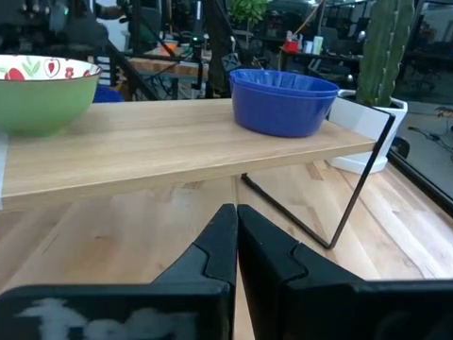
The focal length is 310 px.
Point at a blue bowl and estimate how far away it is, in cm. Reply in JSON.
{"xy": [276, 114], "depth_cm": 31.0}
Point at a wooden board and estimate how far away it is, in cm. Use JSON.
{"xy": [146, 144], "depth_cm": 26.6}
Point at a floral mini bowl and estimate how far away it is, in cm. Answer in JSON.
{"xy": [25, 93], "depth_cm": 21.4}
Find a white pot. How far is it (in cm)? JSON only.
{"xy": [357, 117], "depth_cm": 56.1}
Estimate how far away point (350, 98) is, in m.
0.61
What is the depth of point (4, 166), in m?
0.21
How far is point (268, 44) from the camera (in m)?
3.67
